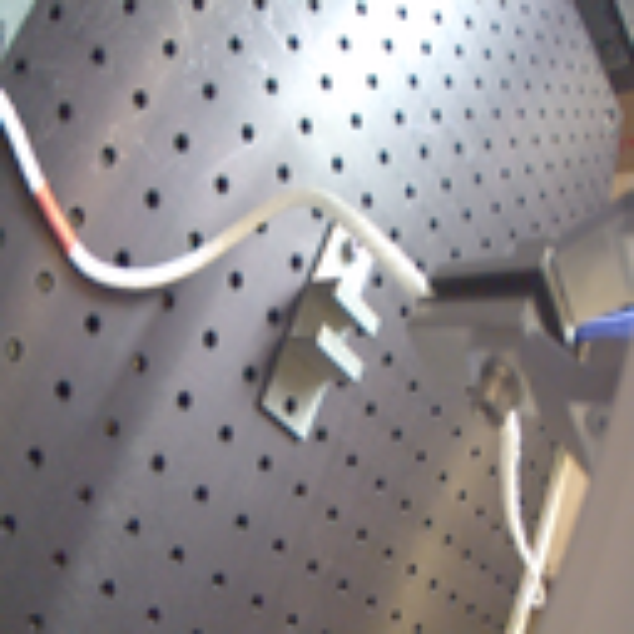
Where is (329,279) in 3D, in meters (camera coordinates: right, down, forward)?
(0.004, -0.015, 0.256)

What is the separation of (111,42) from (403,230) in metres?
0.184

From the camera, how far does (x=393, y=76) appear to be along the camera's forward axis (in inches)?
12.03

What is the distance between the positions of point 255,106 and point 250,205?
3.9 cm

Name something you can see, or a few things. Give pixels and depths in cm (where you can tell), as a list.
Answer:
- clip [334,324]: 26.7 cm
- cable [225,235]

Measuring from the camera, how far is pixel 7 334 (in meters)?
0.187

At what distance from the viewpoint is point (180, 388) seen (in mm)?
232

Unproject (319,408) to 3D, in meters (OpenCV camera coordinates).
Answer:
(-0.001, 0.035, 0.275)

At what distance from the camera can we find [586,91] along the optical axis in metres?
0.460

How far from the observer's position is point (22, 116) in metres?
0.188

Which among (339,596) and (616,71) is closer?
(339,596)

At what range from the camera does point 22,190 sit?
0.620ft

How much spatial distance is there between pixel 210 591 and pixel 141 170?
0.504 ft

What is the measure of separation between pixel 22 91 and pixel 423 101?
23.5 cm

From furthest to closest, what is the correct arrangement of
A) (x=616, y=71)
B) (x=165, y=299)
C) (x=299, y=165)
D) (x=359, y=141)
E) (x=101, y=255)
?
(x=616, y=71)
(x=359, y=141)
(x=299, y=165)
(x=165, y=299)
(x=101, y=255)

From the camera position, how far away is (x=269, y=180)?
25.7cm

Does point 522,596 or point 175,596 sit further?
point 522,596

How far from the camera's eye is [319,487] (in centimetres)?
27.6
